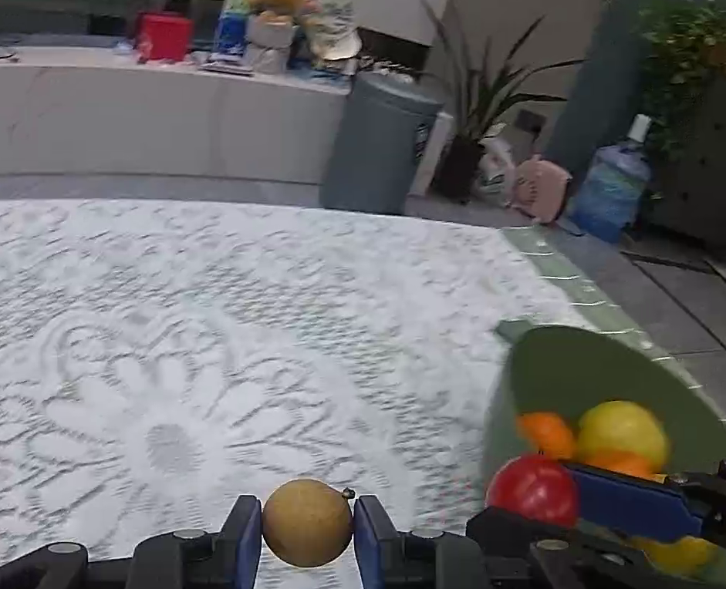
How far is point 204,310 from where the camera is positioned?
1.272 ft

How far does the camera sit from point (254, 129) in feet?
5.165

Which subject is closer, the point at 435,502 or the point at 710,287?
the point at 435,502

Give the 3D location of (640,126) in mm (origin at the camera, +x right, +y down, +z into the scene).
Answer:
(1215, -767, 2245)

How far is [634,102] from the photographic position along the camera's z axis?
2.448 m

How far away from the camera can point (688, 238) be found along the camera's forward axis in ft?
9.734

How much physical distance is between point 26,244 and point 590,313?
554mm

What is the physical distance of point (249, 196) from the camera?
5.182ft

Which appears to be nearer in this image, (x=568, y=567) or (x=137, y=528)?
(x=568, y=567)

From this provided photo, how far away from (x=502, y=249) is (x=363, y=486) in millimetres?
430

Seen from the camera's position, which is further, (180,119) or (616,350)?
(180,119)

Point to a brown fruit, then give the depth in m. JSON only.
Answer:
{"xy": [308, 524], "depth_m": 0.138}

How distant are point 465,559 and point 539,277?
1.889 ft

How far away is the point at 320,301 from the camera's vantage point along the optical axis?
442mm

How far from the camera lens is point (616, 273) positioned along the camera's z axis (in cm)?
209.9

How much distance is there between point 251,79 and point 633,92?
6.158 feet

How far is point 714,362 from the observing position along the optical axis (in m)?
1.776

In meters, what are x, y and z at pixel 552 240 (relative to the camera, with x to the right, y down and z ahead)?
(0.716, -0.216, 2.104)
